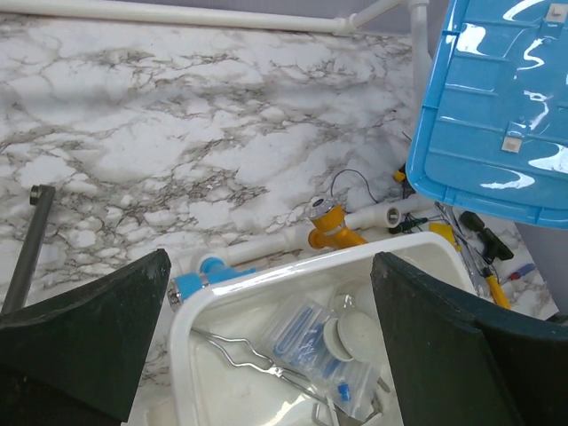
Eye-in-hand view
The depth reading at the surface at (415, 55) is 23.3 inches.
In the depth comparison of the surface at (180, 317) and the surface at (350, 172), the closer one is the surface at (180, 317).
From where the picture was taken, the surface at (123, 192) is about 17.7 inches away.
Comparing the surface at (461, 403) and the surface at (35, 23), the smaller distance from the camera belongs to the surface at (461, 403).
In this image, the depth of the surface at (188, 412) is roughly 9.5 inches.
